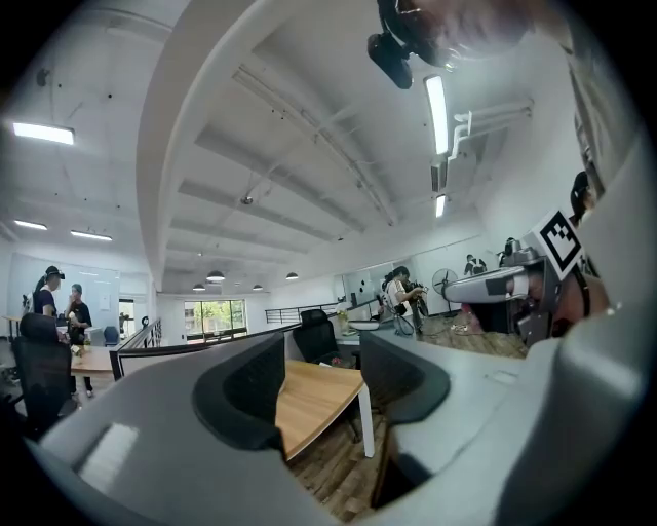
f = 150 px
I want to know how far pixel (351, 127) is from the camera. 1.92 m
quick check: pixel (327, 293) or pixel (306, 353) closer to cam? pixel (306, 353)
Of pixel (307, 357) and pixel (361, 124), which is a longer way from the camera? pixel (361, 124)
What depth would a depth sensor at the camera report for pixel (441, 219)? 4.59 m
